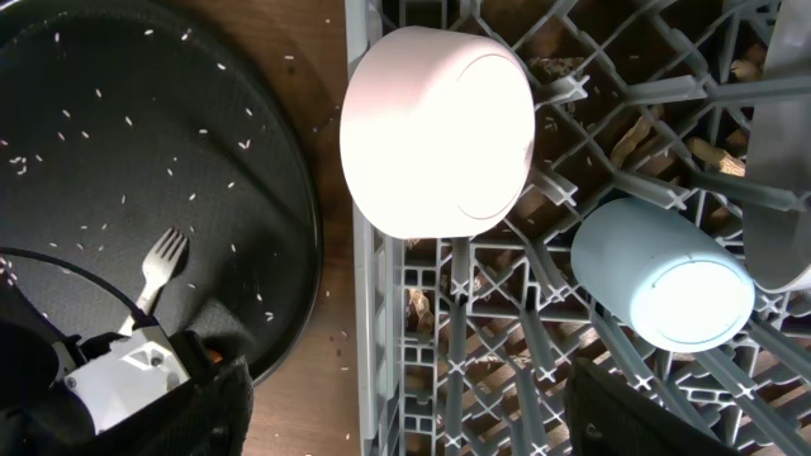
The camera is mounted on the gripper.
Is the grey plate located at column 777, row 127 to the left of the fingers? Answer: no
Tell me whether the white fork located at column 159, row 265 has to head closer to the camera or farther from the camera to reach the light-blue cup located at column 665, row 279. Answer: closer
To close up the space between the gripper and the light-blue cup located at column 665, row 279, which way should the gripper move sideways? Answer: right
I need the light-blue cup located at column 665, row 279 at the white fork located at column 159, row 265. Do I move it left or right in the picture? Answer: left
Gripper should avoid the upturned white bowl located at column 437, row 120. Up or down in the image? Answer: down
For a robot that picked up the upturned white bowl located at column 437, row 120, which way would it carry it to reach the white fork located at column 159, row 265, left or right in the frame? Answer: left
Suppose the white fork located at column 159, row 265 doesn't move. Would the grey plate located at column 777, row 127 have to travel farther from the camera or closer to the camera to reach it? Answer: farther
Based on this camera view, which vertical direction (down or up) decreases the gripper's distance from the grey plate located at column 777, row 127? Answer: up
